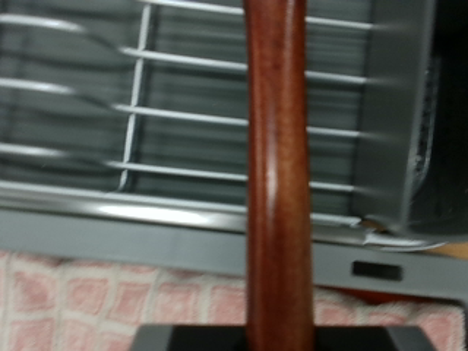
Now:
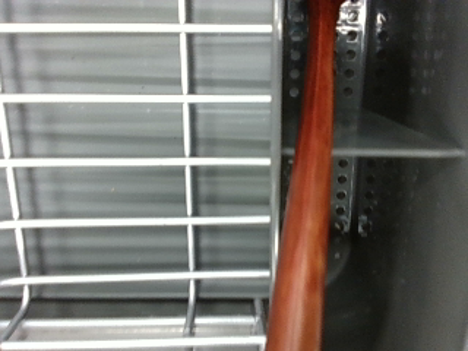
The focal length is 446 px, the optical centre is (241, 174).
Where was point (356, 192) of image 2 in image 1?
[436, 111]
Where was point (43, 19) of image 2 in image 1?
out of view
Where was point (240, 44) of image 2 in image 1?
out of view
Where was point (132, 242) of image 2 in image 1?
[222, 155]
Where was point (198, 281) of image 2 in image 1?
hidden
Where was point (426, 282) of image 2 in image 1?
out of view
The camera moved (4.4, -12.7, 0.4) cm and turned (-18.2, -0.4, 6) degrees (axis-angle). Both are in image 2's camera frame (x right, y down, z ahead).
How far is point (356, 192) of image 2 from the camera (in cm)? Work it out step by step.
In image 1: (436, 111)
Lens distortion: small
Corrected for the turn = (436, 111) rotated by (18.2, 0.4, -6) degrees = (445, -70)
Disparity in y = -70 − 192 = -262 px
Pixels from centre = -70 − 174 = -244 px
Depth = (focal length × move down − pixels from centre × move ahead) ÷ disparity = (446 × (-12.7) − (-244) × 0.4) ÷ (-262) = (-5664.2 − (-97.6)) ÷ (-262) = -5566.6 ÷ (-262) = 21.2 cm
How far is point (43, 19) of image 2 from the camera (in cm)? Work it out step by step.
In image 1: out of view, so can't triangulate
Depth by eye ≈ 20.9 cm
